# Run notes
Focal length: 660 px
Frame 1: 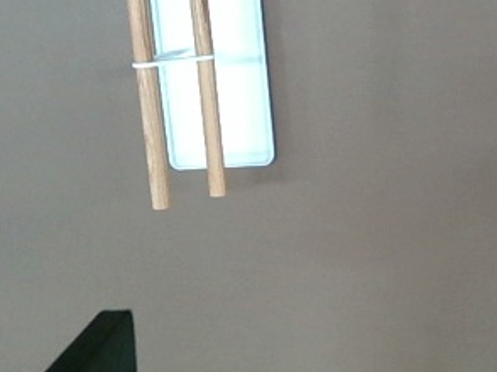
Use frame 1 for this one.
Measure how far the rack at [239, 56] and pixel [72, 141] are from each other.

19.9cm.

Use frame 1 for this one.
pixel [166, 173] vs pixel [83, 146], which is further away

Pixel [83, 146].

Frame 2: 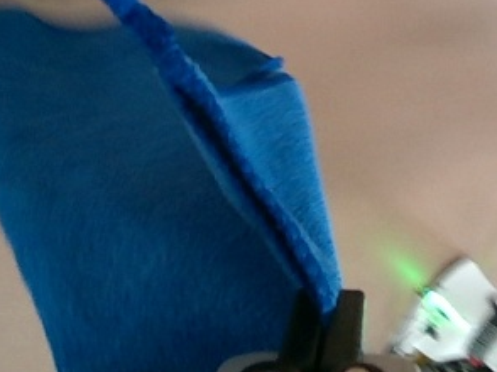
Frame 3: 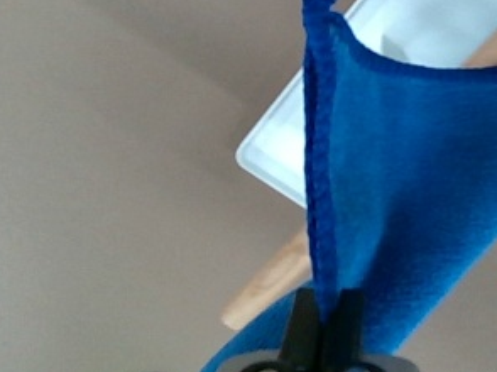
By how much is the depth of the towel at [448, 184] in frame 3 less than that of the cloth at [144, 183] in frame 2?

3.1cm.

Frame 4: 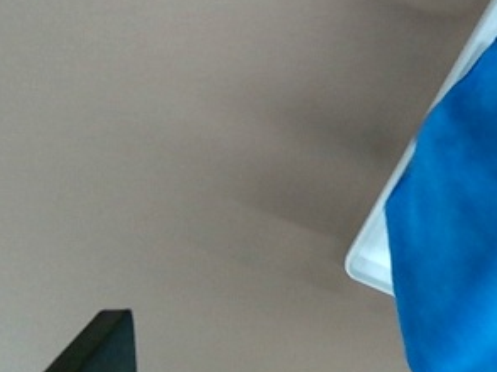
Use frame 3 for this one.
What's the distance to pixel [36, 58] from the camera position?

41.9cm.

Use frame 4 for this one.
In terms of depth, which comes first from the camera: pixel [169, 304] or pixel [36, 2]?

Pixel [36, 2].

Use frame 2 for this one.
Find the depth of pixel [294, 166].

18.9cm.

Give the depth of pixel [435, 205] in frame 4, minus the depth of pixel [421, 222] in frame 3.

17.1cm.

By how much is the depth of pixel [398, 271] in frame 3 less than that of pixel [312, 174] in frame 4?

26.5cm.

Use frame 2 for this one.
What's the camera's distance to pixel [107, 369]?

17.9cm.

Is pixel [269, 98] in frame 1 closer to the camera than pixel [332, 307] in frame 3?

No.

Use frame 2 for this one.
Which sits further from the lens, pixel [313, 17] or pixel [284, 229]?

Pixel [313, 17].

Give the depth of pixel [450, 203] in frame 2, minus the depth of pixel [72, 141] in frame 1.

32.5cm.

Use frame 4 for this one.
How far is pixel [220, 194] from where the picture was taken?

44.8cm.

